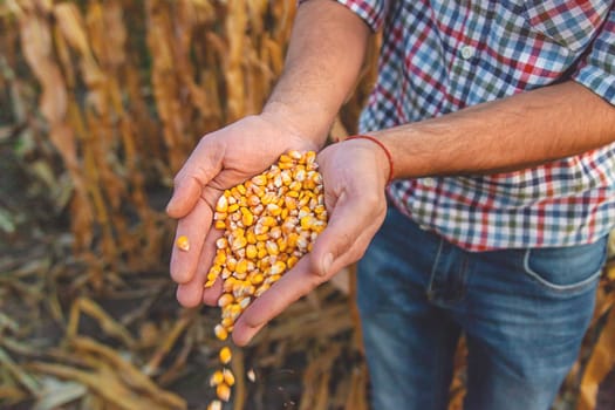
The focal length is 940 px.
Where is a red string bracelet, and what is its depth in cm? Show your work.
Position in the image: (380, 145)
Edges: (362, 135), (391, 179)
Apparent size = √((391 − 362)² + (179 − 135)²) = 53 px
Actual size ≈ 4.7 cm
Depth = focal length × actual size ÷ apparent size = 940 × 4.7 ÷ 53 = 83.4 cm
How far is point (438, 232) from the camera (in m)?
0.943
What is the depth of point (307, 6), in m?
0.974
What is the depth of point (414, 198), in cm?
94.7
